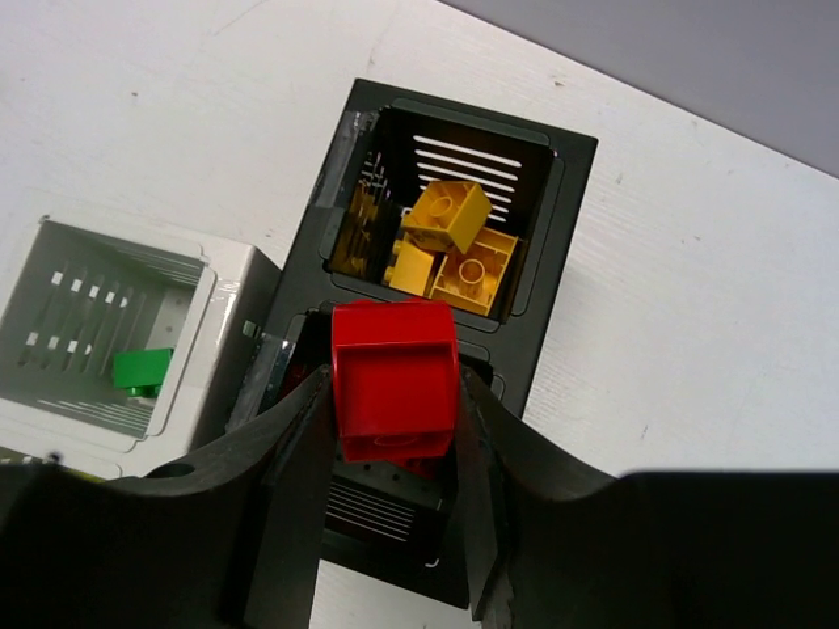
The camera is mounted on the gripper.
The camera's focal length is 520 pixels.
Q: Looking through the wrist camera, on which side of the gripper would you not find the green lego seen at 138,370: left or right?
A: right
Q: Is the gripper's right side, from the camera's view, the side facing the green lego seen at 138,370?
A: no
